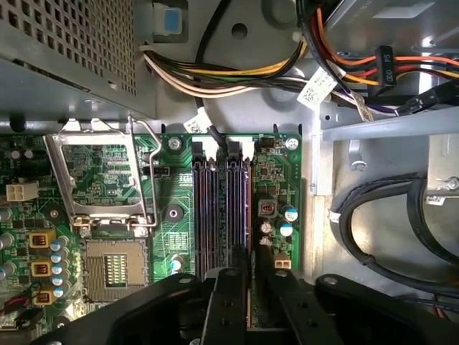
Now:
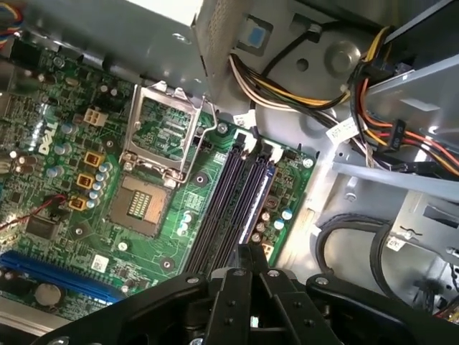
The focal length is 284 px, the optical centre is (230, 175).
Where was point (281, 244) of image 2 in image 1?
[300, 250]
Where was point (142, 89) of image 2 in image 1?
[54, 138]
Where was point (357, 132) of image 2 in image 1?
[335, 83]
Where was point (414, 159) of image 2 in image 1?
[420, 88]
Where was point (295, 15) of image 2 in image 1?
out of view
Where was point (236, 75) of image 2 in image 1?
[162, 76]
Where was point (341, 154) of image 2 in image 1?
[327, 117]
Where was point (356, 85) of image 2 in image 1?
[308, 24]
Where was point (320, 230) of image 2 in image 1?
[338, 214]
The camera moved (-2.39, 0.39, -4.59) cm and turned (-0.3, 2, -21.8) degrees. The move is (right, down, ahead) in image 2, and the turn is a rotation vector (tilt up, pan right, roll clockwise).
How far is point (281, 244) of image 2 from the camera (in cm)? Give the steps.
In image 1: (300, 250)
Lens distortion: small
With the camera's turn undone = (300, 250) rotated by (0.3, -2, 21.8) degrees = (257, 267)
Shift in x = 257 - 281 = -24 px
Pixels from centre = 257 - 230 = 27 px
Depth = (focal length * move right - pixels from centre * move ahead) / shift = (284 * (-2.39) - 27 * (-4.59)) / (-24) = (-678.76 - (-123.93)) / (-24) = -554.83 / (-24) = 23.1 cm
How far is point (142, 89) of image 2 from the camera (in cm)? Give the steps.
In image 1: (54, 138)
Lens distortion: small
With the camera's turn undone = (54, 138) rotated by (0.3, -2, 21.8) degrees = (67, 70)
Shift in x = 67 - 142 = -75 px
Pixels from centre = 67 - 230 = -163 px
Depth = (focal length * move right - pixels from centre * move ahead) / shift = (284 * (-2.39) - (-163) * (-4.59)) / (-75) = (-678.76 - 748.17) / (-75) = -1426.93 / (-75) = 19.0 cm
